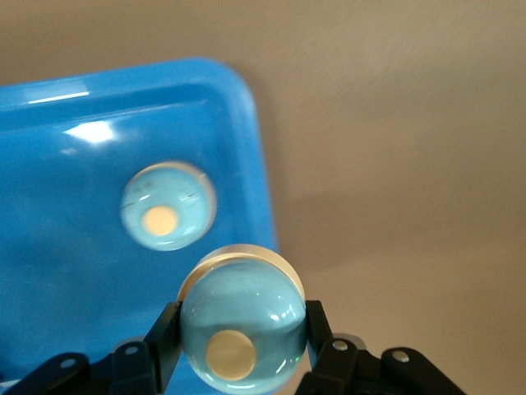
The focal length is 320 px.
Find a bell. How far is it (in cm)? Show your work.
Location: (240, 325)
Opposite edges: (180, 322), (305, 317)
Span in the image = sqrt((305 - 180)^2 + (322 - 317)^2) = 125 px
True span ≈ 5.3 cm
Distance from the camera = focal length * true span / span in the image = 320 * 5.3 / 125 = 13.6 cm
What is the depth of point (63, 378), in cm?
9.6
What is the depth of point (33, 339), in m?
0.26
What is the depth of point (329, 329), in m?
0.13
